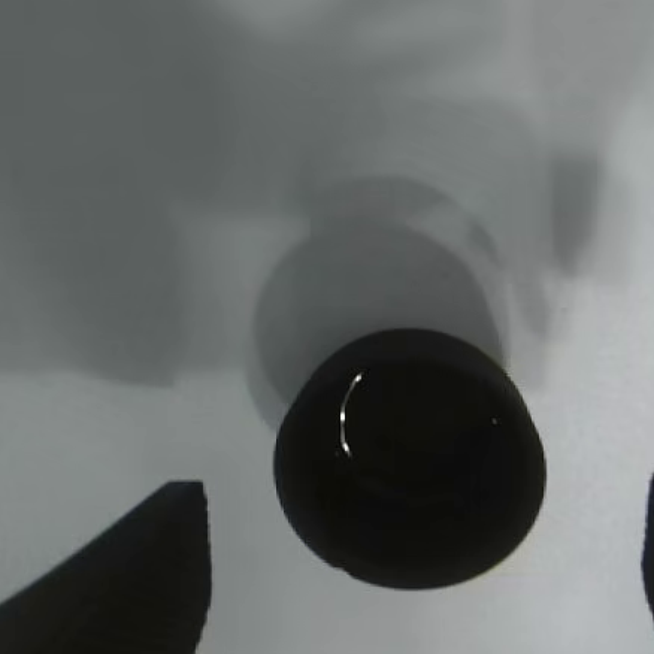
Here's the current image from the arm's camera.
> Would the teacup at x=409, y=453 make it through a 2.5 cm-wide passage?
no
